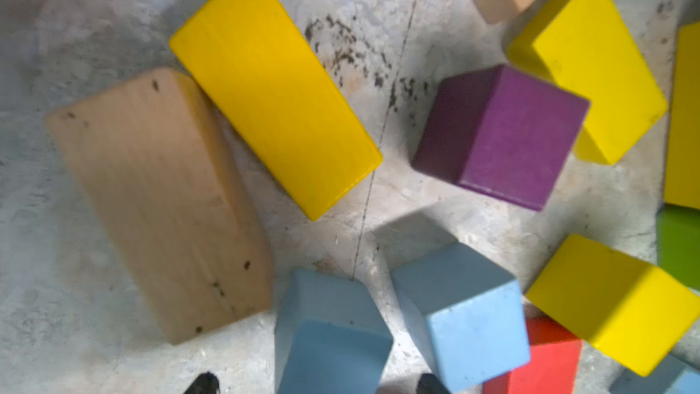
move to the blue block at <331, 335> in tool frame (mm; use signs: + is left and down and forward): -4, -19, +0
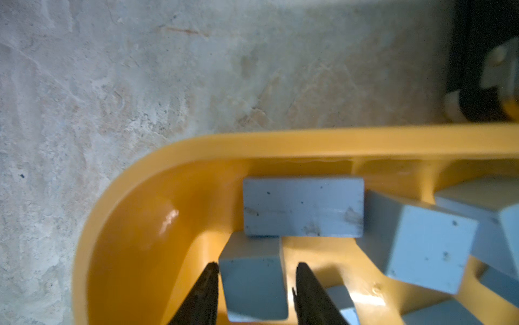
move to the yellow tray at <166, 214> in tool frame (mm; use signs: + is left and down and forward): +41, -32, +3
